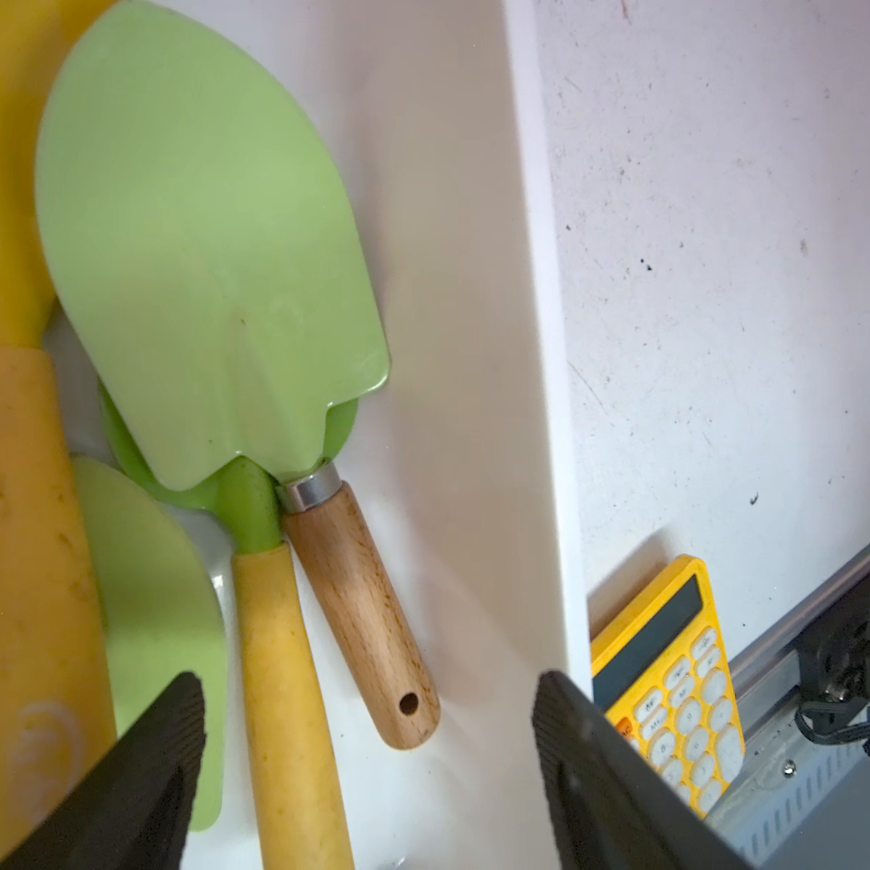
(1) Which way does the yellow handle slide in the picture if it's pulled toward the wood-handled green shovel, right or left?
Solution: right
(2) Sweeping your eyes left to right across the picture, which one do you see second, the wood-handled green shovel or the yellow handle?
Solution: the wood-handled green shovel
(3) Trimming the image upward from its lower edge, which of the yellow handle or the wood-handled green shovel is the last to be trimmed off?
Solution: the wood-handled green shovel
